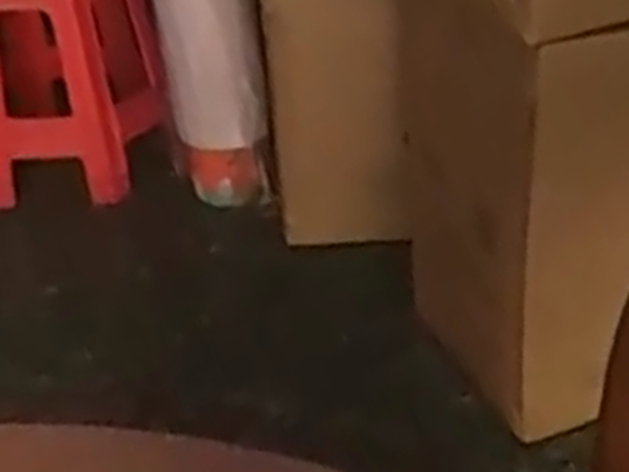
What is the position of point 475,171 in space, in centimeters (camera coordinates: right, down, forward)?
(25.5, -10.3, 182.7)

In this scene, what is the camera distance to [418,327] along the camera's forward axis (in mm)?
2069

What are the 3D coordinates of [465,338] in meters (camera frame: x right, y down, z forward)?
(0.264, 0.181, 2.021)

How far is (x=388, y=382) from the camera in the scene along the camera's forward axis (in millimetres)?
2117

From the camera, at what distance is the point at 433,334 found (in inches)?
81.38

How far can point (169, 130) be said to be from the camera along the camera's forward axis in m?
2.25

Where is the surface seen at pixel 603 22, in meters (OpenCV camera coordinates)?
(0.352, -0.263, 1.377)

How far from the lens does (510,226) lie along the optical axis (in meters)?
1.81

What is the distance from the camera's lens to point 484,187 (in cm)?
182.0

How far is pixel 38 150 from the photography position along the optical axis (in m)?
2.27

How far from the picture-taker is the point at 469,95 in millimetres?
1792

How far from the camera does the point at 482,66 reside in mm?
1752
